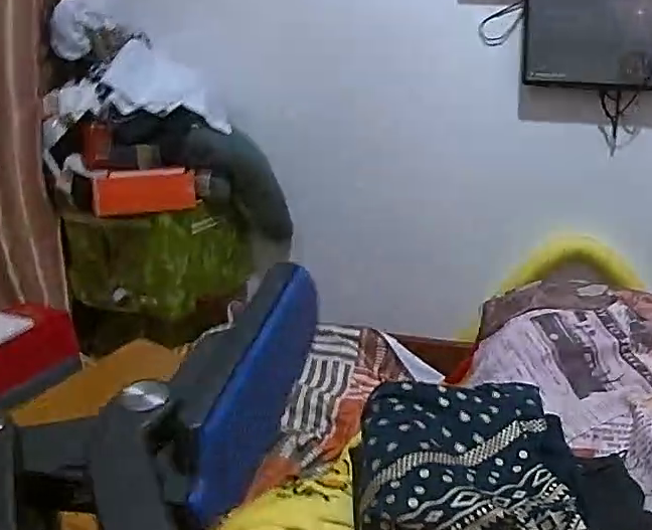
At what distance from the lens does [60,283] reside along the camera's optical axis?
1.781 m

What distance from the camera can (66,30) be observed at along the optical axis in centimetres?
184.1

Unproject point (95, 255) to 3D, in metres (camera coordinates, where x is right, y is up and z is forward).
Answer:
(-0.673, -0.009, 1.709)

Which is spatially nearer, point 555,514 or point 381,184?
point 555,514

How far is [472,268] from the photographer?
5.777 feet

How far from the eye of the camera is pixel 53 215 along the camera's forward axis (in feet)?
5.724

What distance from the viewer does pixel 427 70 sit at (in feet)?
5.417

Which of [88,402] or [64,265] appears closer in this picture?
[88,402]

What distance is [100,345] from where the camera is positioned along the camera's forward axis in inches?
72.58

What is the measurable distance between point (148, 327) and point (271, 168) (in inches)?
23.53

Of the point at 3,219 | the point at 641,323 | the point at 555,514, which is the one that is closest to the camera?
the point at 555,514

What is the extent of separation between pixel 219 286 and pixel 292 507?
1.299m

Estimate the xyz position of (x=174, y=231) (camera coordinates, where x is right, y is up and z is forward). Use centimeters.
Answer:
(-41.2, 7.1, 164.5)

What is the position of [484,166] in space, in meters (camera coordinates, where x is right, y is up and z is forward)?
(0.440, 0.273, 1.661)

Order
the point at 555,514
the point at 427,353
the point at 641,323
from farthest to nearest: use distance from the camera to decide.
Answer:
the point at 427,353 → the point at 641,323 → the point at 555,514

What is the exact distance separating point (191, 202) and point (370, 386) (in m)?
0.725

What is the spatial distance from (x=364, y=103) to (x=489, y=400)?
1.284 m

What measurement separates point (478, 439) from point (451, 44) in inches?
51.28

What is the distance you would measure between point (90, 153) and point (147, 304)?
433 millimetres

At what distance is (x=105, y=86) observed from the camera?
1608 mm

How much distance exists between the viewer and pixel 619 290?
38.06 inches

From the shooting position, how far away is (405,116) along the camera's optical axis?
171.2cm

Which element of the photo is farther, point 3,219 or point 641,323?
point 3,219
